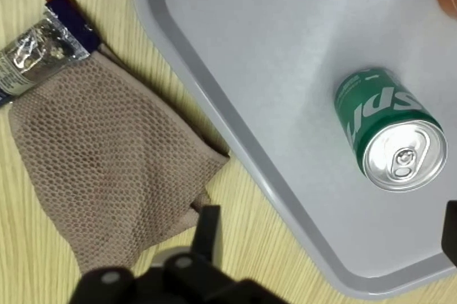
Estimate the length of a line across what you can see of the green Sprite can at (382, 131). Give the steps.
Physical span ≈ 5.1 cm
Edge pixels: (351, 145), (428, 112)
Apparent span = √((428 − 351)² + (145 − 112)²) = 84 px
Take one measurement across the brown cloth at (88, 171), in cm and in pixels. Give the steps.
Physical span ≈ 14.2 cm
Edge pixels: (40, 203), (178, 115)
Apparent span = √((178 − 40)² + (203 − 115)²) = 164 px
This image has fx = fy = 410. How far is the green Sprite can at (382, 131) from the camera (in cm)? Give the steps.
Distance from the camera = focal length × physical span / apparent span = 410 × 5.1 / 84 = 24.9 cm
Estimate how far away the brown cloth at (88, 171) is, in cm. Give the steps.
Distance from the camera = focal length × physical span / apparent span = 410 × 14.2 / 164 = 35.5 cm
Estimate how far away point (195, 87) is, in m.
0.334
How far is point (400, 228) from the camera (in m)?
0.423
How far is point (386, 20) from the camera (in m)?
0.321
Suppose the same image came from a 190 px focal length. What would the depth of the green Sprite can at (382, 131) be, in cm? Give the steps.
Distance from the camera = focal length × physical span / apparent span = 190 × 5.1 / 84 = 11.5 cm
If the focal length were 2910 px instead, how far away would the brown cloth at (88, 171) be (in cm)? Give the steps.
Distance from the camera = focal length × physical span / apparent span = 2910 × 14.2 / 164 = 252.0 cm
